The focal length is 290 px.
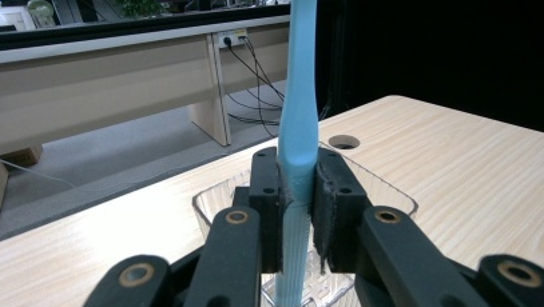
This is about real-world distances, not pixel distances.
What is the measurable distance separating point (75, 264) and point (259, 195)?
1.024 ft

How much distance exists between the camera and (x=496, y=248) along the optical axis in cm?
26.9

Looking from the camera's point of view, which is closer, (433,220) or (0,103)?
(433,220)

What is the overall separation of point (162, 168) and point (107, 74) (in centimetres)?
65.6

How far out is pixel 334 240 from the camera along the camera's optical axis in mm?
78

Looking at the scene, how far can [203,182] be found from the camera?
40.2 cm

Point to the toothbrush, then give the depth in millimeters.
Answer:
(298, 124), 85 millimeters

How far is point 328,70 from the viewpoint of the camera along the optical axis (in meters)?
1.44

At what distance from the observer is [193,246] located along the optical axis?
0.30 metres

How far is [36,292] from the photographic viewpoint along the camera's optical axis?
0.27 metres

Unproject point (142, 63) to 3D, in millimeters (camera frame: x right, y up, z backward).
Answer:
(-650, 453, -1445)

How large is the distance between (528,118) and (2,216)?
7.671ft

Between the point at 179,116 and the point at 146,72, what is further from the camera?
the point at 179,116

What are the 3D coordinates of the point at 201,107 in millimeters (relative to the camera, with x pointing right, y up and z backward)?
(-497, 324, -2034)

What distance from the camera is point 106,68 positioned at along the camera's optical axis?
54.47 inches

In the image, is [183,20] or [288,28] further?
[288,28]

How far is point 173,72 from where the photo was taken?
60.54 inches

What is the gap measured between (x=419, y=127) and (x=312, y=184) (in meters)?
0.46
